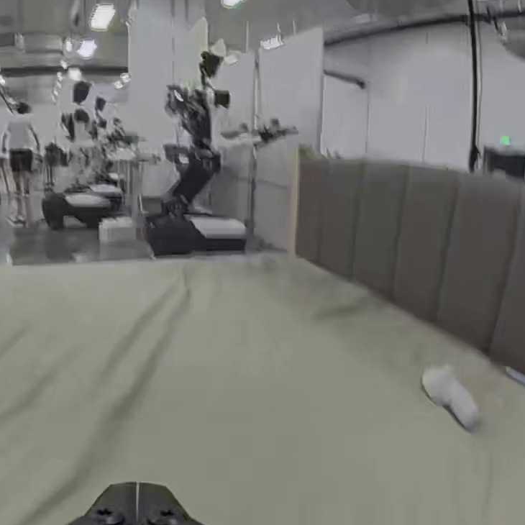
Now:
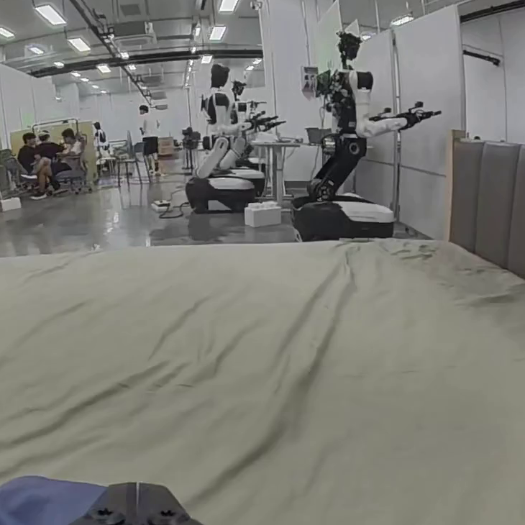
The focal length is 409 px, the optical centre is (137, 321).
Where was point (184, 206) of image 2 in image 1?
[40, 223]
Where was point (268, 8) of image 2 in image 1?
[138, 26]
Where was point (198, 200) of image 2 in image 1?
[54, 216]
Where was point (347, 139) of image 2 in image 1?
[201, 156]
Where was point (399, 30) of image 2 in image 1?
[265, 51]
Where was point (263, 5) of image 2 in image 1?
[134, 22]
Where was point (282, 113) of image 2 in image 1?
[143, 130]
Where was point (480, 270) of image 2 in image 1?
[323, 281]
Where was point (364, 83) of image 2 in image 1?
[221, 101]
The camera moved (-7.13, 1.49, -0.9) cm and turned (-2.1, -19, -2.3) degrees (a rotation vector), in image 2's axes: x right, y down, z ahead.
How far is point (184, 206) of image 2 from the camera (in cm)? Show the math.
Match in image 1: (40, 223)
Lens distortion: small
With the camera's turn undone = (40, 223) rotated by (2.1, 19, 2.3) degrees = (182, 208)
Parallax in x = 182 − 184 = -2 px, too small to triangulate
Estimated depth ≈ 449.4 cm
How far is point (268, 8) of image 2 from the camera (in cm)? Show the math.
Match in image 1: (138, 26)
Lens distortion: too large to triangulate
Estimated depth ≈ 479.0 cm
